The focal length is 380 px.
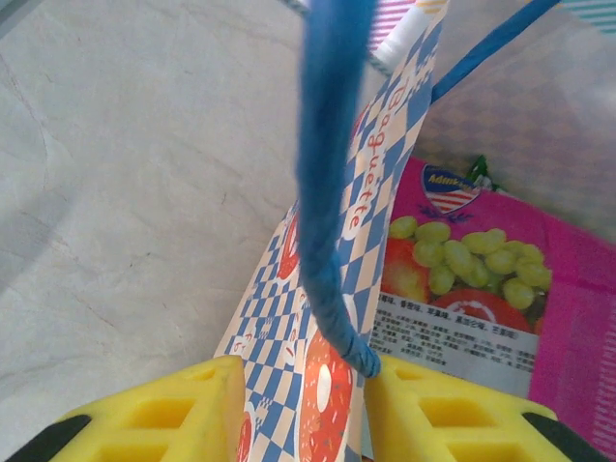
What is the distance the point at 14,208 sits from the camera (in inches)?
11.13

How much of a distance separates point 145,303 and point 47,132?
0.163m

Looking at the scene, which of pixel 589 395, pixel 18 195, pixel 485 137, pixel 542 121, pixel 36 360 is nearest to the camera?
pixel 589 395

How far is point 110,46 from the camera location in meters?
0.348

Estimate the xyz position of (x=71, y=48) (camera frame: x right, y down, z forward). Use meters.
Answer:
(-0.211, -0.163, 0.332)

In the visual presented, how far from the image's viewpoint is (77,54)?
13.12 inches

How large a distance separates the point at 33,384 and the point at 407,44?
1.662 feet

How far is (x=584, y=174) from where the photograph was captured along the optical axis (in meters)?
0.216

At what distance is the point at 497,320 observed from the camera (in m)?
0.152

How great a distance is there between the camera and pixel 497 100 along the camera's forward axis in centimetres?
19.6

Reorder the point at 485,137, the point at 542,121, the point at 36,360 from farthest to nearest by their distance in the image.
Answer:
1. the point at 36,360
2. the point at 485,137
3. the point at 542,121

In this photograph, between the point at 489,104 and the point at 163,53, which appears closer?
the point at 489,104

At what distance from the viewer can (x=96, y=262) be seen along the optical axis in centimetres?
29.6

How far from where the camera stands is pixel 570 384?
14.0 cm

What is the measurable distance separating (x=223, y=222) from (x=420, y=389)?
0.973ft

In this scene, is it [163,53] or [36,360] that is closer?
[36,360]

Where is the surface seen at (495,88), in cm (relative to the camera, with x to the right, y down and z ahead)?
(9.4, -7.2, 19.1)

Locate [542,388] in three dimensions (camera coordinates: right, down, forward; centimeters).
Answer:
(8.8, 5.9, 14.2)

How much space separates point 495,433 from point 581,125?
187 mm

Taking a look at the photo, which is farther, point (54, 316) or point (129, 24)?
point (129, 24)

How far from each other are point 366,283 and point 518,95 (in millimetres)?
150

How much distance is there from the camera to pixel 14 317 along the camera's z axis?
0.265 meters

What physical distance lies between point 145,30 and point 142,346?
29.8 cm
